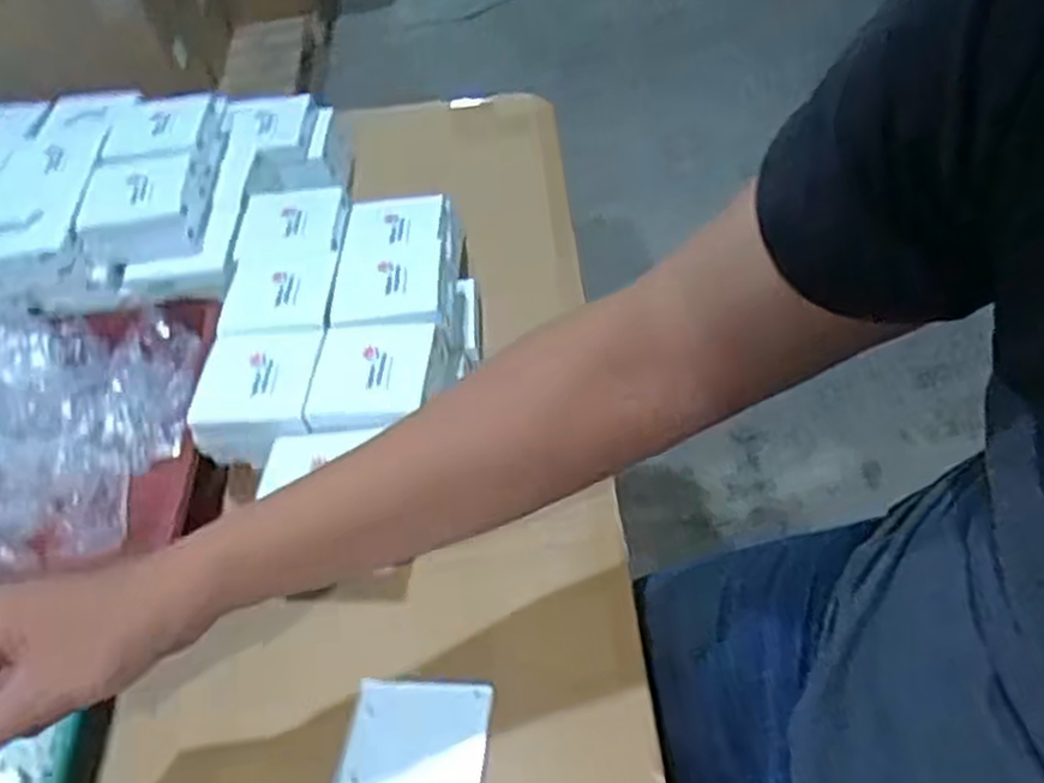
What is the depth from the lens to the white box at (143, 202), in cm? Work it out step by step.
Edges: (78, 210), (208, 210)
Actual size across the line of sight ≈ 11.3 cm
Size in the image = 208 − 78 = 130 px
Focal length ≈ 890 px
Distance from the camera = focal length × actual size ÷ size in the image = 890 × 11.3 ÷ 130 = 77.4 cm
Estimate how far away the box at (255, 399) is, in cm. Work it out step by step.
Edges: (257, 334), (257, 468)
Actual size across the line of sight ≈ 10.3 cm
Size in the image = 468 − 334 = 134 px
Distance from the camera = focal length × actual size ÷ size in the image = 890 × 10.3 ÷ 134 = 68.4 cm
